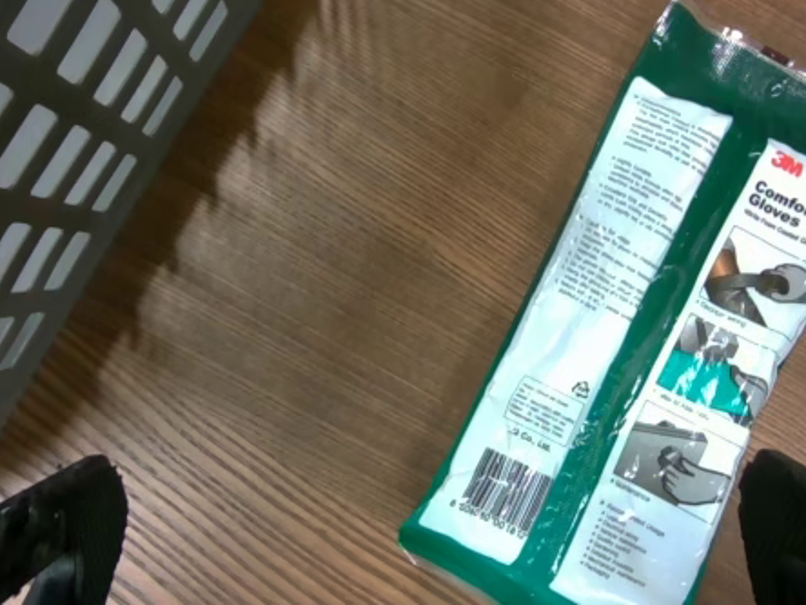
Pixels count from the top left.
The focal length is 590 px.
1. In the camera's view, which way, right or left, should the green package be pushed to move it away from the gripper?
right
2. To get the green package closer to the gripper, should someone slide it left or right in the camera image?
left
